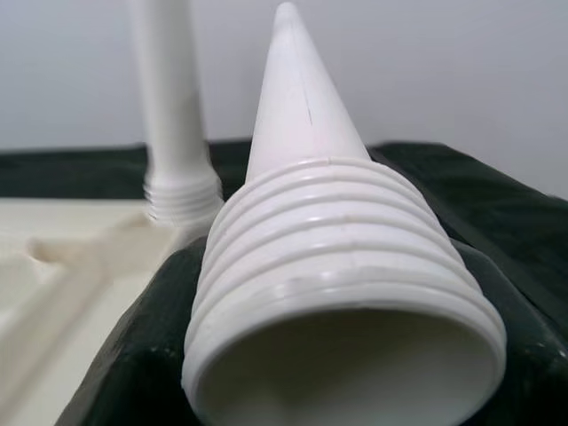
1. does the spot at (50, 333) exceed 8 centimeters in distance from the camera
Yes
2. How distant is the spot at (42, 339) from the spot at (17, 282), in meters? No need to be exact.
0.04 meters
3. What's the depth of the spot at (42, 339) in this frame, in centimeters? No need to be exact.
16 centimeters
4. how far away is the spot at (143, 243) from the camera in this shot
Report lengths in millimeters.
202 millimeters
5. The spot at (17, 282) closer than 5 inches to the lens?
No
